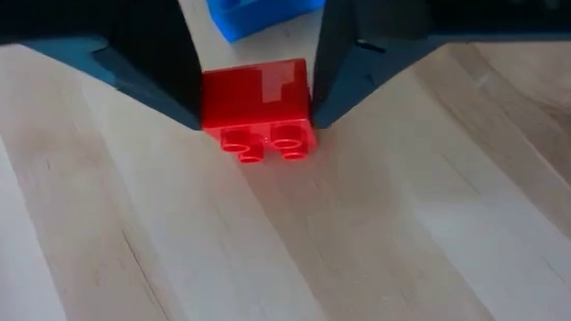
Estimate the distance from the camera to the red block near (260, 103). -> 10.0 centimetres
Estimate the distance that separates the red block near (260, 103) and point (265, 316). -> 7.4 centimetres
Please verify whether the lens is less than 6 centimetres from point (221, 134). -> no
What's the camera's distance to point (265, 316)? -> 11.9 centimetres
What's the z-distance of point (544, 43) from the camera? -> 12.1 centimetres
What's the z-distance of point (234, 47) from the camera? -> 14.6 centimetres
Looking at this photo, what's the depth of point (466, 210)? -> 11.4 centimetres
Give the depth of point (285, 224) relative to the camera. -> 12.5 centimetres
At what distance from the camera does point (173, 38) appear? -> 8.7 centimetres
